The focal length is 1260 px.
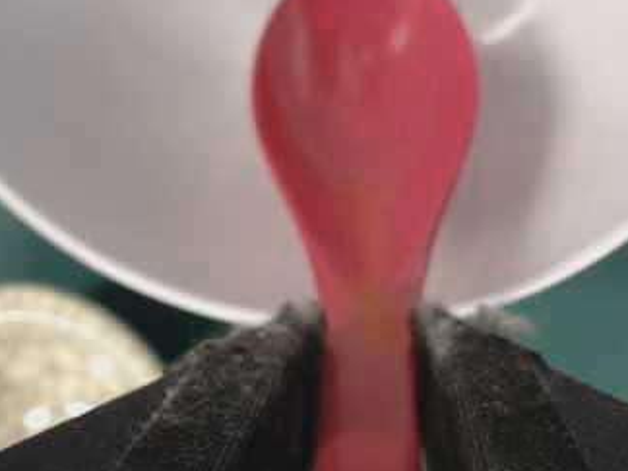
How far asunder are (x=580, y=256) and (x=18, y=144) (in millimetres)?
92

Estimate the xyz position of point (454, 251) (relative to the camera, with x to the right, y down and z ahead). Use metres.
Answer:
(0.024, 0.003, 0.211)

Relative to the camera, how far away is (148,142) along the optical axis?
0.224m

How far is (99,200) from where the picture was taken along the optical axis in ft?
0.693

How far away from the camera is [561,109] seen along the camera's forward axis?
0.218m

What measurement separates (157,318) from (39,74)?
7.7 centimetres

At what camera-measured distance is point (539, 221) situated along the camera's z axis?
20.6 cm

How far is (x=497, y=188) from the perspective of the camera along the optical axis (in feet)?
0.711

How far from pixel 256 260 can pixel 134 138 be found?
3.2cm

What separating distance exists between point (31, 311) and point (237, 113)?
5.9 centimetres

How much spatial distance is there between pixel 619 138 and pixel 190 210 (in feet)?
0.241

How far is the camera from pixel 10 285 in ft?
0.834

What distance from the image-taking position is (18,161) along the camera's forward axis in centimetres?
20.6

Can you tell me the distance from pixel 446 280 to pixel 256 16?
0.217 feet

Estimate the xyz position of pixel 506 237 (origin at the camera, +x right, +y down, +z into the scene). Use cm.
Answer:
(3.2, 0.0, 20.8)

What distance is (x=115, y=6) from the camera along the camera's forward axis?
0.749 feet

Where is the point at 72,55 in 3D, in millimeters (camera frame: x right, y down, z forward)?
(-41, -31, 221)

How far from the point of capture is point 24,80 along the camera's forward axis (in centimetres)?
21.2
